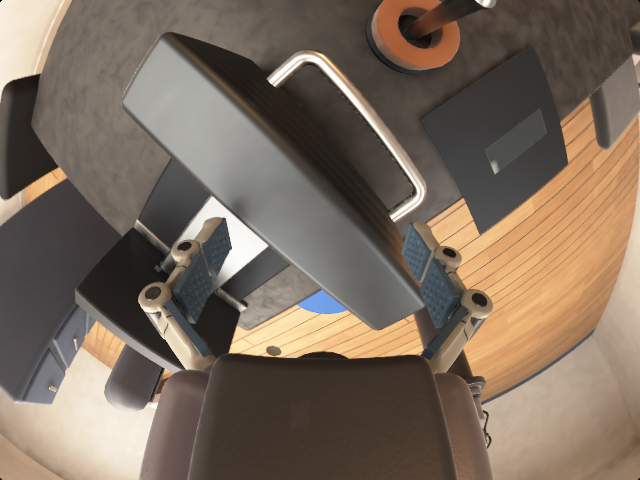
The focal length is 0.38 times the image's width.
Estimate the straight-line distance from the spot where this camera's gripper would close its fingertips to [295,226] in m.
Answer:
0.015

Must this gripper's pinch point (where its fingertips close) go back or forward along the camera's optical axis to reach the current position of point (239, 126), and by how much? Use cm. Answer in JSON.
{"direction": "back", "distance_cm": 2.9}

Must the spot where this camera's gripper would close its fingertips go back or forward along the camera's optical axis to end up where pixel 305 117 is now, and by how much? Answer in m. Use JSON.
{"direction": "forward", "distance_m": 0.086}

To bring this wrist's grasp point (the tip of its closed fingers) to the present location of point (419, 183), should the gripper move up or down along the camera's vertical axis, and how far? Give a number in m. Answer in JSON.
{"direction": "up", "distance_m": 0.040}

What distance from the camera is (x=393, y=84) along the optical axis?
0.254m

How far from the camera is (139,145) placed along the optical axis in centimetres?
29.4

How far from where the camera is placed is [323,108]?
277mm

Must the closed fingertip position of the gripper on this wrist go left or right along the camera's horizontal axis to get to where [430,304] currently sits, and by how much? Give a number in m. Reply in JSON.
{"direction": "right", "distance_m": 0.055}

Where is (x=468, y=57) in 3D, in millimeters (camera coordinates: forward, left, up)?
(217, -204, 250)

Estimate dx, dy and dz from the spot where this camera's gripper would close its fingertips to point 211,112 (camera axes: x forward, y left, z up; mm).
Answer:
(-34, 56, 64)

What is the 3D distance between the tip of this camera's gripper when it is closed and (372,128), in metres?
0.084

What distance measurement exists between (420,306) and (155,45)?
0.866ft

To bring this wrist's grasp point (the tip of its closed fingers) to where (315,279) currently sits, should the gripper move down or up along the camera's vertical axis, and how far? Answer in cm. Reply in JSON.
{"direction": "down", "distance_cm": 3.1}

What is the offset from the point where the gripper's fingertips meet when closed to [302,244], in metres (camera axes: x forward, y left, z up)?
(0.012, 0.010, -0.006)

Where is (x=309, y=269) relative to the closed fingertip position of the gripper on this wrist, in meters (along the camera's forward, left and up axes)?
(0.024, 0.006, -0.024)

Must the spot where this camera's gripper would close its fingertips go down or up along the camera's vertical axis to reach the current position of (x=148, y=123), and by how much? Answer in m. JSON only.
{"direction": "up", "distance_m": 0.066}

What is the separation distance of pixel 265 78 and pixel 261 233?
164 mm

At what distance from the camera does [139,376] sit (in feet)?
1.448

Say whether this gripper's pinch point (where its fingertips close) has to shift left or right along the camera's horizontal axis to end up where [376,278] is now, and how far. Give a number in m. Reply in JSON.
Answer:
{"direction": "right", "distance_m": 0.042}

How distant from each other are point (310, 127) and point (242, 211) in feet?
0.385
